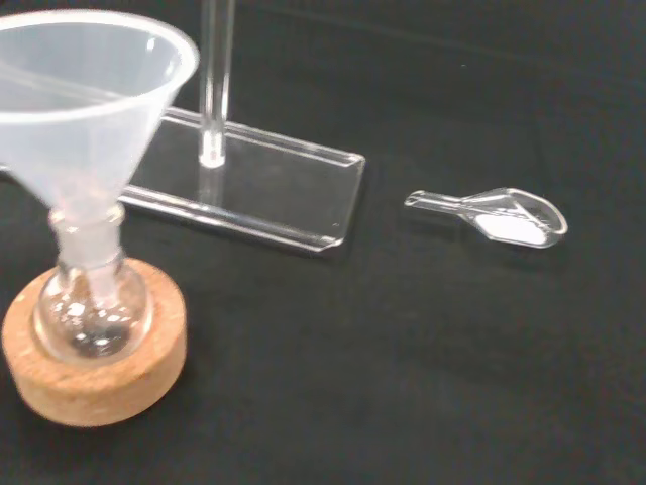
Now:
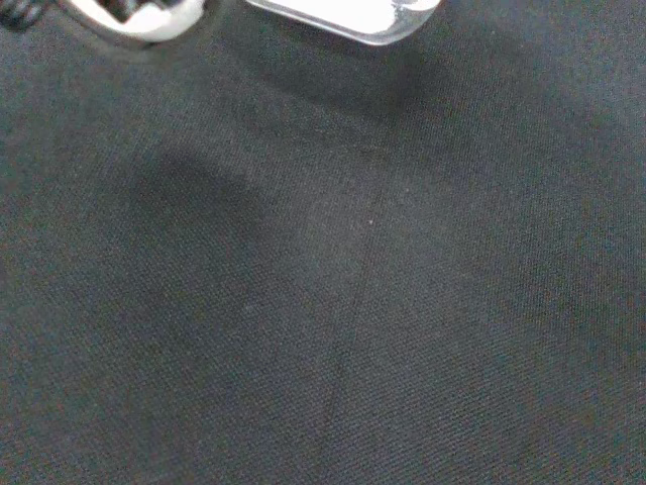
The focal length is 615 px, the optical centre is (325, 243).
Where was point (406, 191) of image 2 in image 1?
[577, 300]
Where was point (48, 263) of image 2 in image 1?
[473, 333]
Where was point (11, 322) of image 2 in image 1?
[472, 351]
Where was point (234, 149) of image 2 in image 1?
[511, 291]
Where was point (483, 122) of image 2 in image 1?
[595, 273]
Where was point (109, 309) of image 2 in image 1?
[498, 346]
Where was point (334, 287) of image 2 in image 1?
[567, 335]
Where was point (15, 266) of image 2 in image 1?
[464, 334]
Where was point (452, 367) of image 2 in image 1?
[619, 358]
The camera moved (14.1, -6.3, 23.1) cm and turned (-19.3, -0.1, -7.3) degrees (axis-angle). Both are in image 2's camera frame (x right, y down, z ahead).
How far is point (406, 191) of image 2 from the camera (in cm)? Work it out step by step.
In image 1: (577, 300)
Lens distortion: small
With the camera's turn undone = (577, 300) rotated by (19.3, 0.1, 7.3) degrees = (587, 123)
Disparity in x = 587 - 406 = 181 px
Pixels from centre = 587 - 325 = 262 px
Depth = (focal length × move right - pixels from centre × move ahead) / disparity = (615 × 14.1 - 262 × 23.1) / 181 = (8671.5 - 6052.2) / 181 = 2619.3 / 181 = 14.5 cm
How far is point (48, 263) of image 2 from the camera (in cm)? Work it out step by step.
In image 1: (473, 333)
Lens distortion: small
With the camera's turn undone = (473, 333) rotated by (19.3, 0.1, 7.3) degrees = (475, 143)
Disparity in x = 475 - 48 = 427 px
Pixels from centre = 475 - 325 = 150 px
Depth = (focal length × move right - pixels from centre × move ahead) / disparity = (615 × 14.1 - 150 × 23.1) / 427 = (8671.5 - 3465) / 427 = 5206.5 / 427 = 12.2 cm
